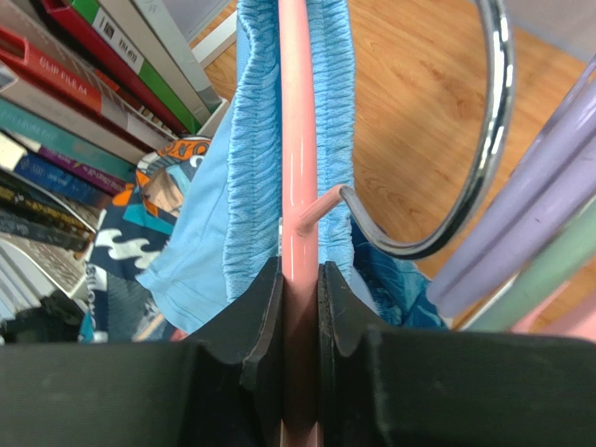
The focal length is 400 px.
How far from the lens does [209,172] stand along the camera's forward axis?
0.728ft

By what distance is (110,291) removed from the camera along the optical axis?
1.547 ft

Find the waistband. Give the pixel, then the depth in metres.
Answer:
[251,140], 0.153 metres

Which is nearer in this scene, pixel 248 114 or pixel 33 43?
pixel 248 114

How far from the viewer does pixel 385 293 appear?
1.350 ft

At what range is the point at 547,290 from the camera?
5.67 inches

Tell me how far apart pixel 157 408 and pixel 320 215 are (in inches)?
3.62

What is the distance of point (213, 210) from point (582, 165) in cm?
16.7

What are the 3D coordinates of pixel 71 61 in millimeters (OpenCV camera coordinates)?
(-205, -147, 359)

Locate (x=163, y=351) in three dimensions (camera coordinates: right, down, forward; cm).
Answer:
(-1.2, 1.1, 3.5)

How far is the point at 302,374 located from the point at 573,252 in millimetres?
96

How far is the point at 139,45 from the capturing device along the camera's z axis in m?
0.391

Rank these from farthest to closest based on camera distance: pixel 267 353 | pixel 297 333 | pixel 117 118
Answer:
pixel 117 118 → pixel 297 333 → pixel 267 353

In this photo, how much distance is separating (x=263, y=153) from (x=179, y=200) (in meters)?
0.342

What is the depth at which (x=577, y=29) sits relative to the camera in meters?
0.541

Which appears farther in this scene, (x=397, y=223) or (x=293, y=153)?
(x=397, y=223)

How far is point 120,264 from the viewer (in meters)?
0.480

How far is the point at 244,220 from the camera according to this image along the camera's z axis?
15.3 centimetres
